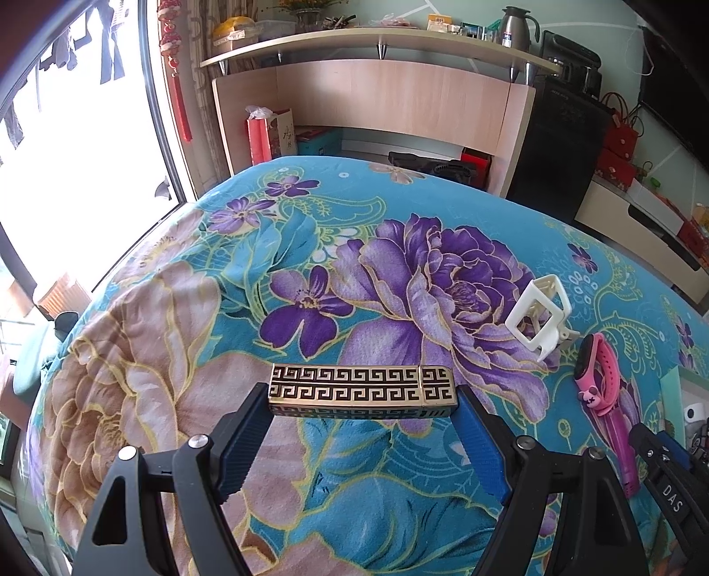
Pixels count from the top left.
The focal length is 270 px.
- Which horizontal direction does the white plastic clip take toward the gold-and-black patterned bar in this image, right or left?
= left
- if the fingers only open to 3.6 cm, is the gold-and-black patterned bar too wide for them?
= No.
